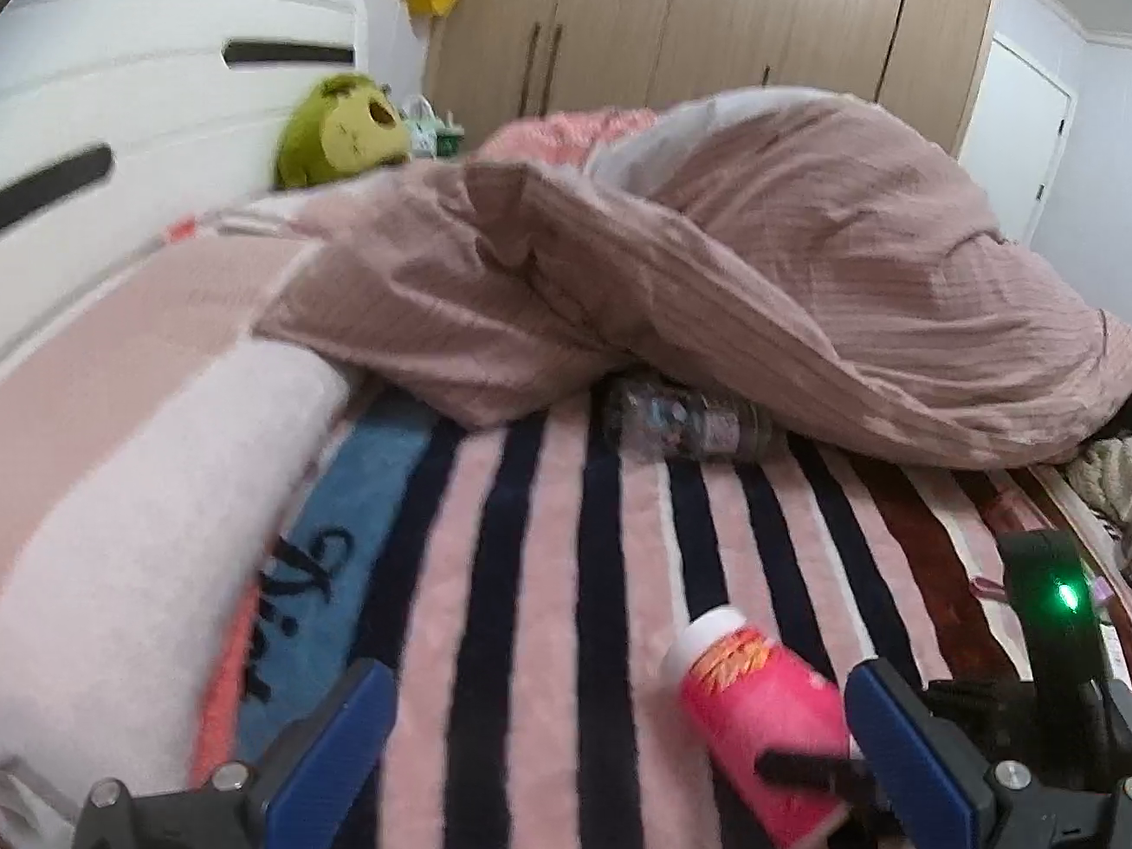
**Question:** open gripper how much for the plastic bottle near (659, 418) (cm)?
**Answer:** Maybe 6.0 cm.

